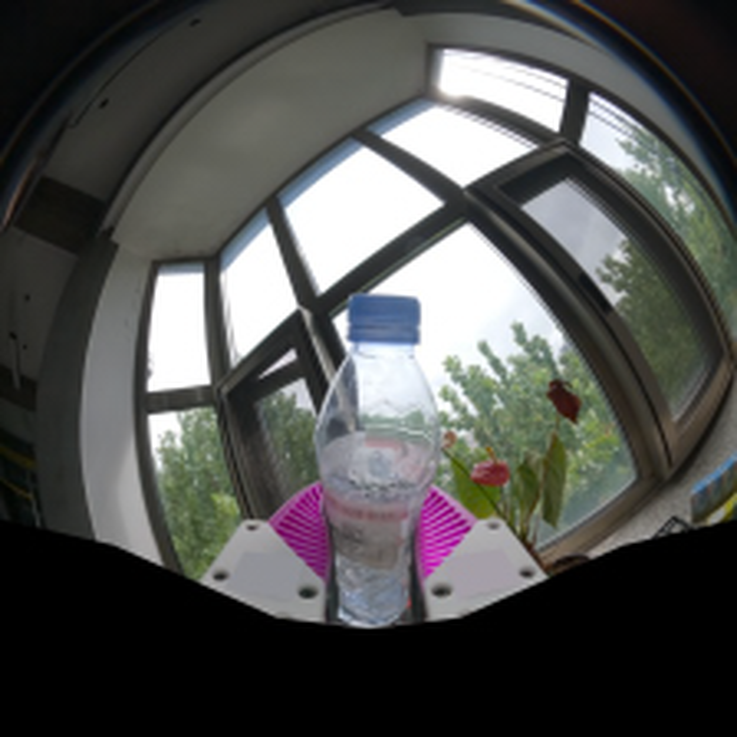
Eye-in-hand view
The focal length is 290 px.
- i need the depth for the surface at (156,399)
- 1102 millimetres
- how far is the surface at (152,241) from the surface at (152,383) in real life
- 1103 millimetres
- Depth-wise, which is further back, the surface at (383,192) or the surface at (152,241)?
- the surface at (152,241)
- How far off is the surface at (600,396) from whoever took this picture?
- 586 millimetres
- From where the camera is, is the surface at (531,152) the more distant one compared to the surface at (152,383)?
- no
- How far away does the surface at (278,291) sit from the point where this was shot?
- 1314 millimetres
